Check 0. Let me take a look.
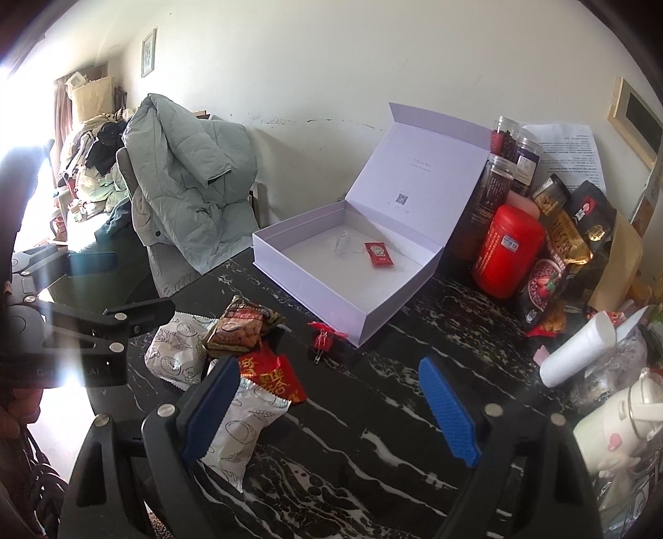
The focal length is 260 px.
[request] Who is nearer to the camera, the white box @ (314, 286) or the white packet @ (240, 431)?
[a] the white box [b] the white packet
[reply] b
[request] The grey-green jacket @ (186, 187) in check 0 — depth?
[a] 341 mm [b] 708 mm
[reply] b
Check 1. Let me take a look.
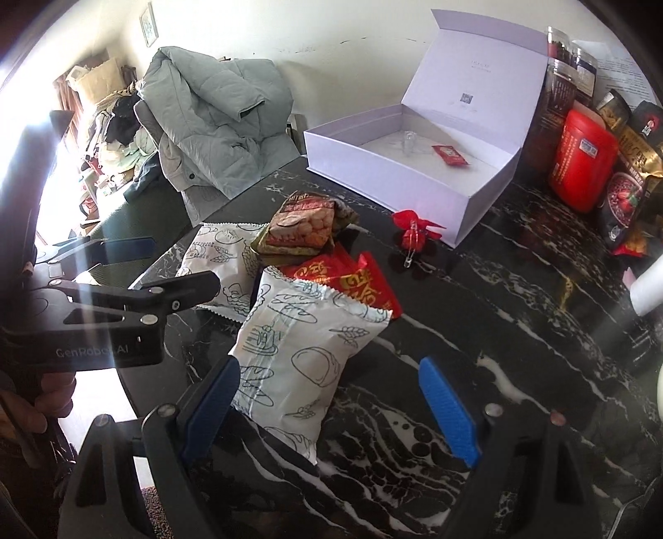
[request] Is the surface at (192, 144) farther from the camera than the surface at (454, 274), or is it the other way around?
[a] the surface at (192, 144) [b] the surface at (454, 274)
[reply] a
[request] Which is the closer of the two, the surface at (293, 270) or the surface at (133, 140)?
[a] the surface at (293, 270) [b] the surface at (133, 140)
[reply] a
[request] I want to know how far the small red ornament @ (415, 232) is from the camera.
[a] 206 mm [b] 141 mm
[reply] a
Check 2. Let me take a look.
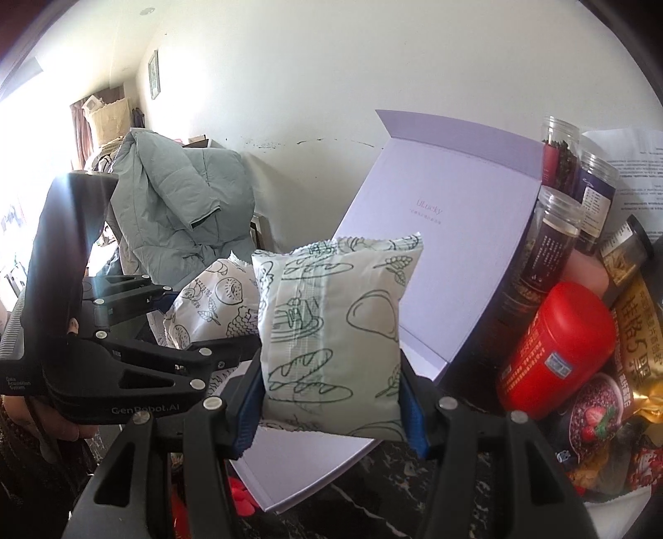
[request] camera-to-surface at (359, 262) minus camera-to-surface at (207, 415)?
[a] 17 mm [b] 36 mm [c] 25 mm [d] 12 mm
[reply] b
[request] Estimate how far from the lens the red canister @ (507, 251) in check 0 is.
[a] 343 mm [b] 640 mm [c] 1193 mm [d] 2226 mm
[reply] a
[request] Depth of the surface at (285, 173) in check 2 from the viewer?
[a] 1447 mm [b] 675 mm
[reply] b
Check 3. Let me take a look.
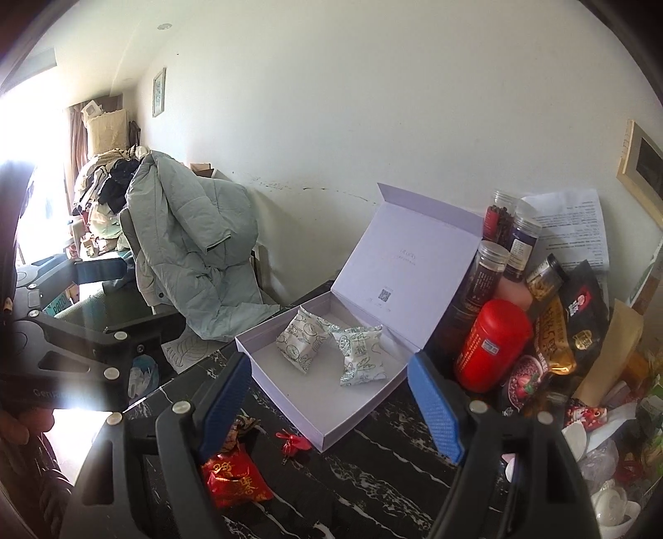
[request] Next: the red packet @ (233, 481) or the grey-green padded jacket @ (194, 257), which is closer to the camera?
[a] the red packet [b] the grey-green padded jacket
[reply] a
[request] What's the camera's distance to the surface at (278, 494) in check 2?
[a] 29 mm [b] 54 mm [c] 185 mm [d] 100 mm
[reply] c
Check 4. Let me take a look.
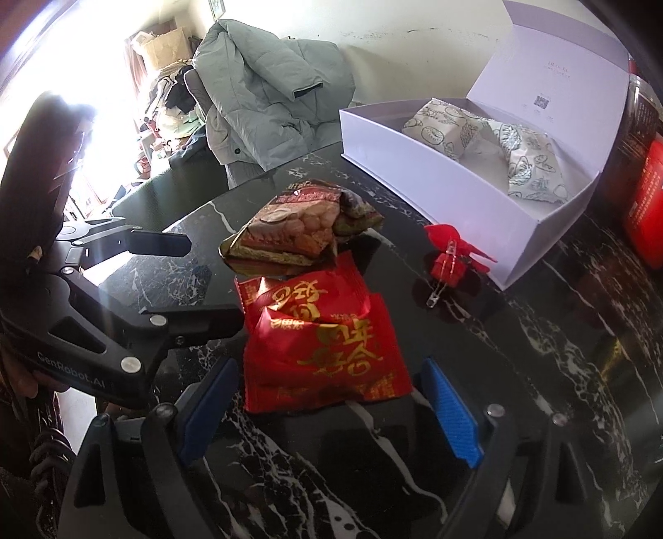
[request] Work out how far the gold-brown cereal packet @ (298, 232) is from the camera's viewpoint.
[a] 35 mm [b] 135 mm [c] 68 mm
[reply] b
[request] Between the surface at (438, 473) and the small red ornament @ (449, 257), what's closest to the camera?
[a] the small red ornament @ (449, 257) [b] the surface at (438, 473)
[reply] b
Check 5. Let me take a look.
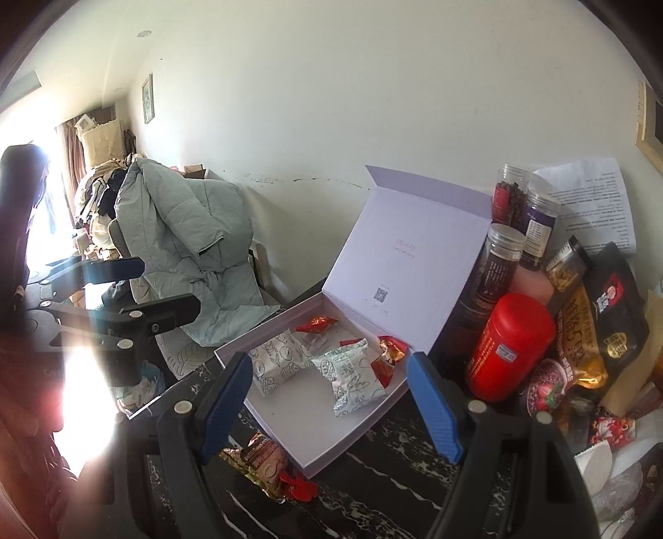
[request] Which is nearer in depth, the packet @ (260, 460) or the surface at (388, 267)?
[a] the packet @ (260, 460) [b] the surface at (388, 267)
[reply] a
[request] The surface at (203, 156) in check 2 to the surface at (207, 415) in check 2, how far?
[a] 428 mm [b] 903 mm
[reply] b
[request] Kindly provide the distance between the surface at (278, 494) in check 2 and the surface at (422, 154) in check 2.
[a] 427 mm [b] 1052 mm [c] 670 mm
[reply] a
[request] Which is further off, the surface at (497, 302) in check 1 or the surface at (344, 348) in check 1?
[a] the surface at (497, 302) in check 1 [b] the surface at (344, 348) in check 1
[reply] a
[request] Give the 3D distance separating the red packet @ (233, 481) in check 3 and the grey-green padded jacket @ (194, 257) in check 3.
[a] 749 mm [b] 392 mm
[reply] a
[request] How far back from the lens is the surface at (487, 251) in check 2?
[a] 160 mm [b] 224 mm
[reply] b
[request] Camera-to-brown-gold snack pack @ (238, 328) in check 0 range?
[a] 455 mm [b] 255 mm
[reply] b
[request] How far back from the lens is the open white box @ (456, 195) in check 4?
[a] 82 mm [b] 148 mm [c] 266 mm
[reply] b
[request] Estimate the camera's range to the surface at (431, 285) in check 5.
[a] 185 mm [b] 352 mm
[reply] b
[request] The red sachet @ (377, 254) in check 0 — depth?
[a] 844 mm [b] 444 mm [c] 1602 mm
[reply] b
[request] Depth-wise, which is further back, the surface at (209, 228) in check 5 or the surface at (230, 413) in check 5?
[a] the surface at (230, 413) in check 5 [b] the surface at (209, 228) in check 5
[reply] b
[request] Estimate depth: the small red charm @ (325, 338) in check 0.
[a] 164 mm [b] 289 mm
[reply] b
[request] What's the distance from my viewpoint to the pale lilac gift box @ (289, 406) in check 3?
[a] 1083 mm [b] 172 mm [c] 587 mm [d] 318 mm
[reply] d
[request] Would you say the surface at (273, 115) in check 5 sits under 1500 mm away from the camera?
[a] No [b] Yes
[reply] b
